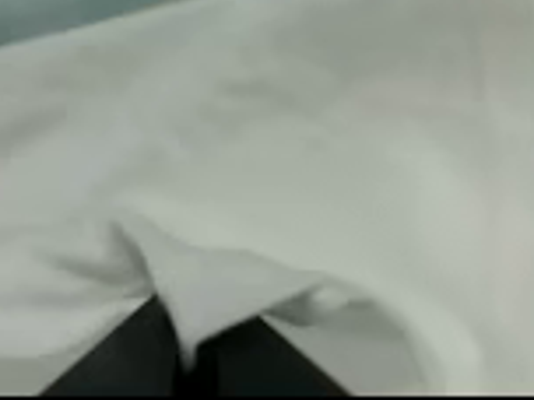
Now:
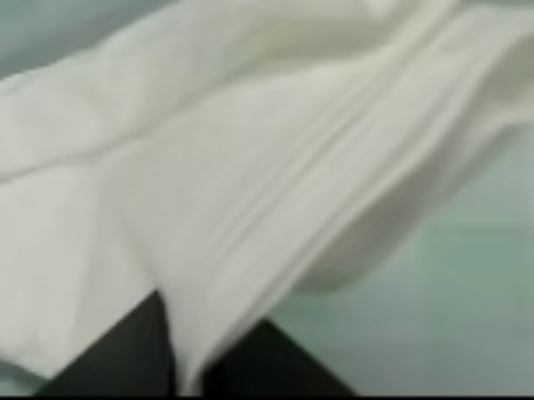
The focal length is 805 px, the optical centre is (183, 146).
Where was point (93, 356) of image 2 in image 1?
on the gripper
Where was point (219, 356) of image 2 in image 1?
on the gripper
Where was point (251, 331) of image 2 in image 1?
on the gripper
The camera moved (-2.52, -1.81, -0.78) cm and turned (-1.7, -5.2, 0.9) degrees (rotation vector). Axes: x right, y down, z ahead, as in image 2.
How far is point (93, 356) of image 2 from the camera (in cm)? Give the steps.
Same point in image 1: it moves with the camera, so can't triangulate
Estimated depth: about 14.7 cm
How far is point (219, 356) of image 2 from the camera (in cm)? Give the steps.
Same point in image 1: it moves with the camera, so can't triangulate
Estimated depth: about 16.2 cm
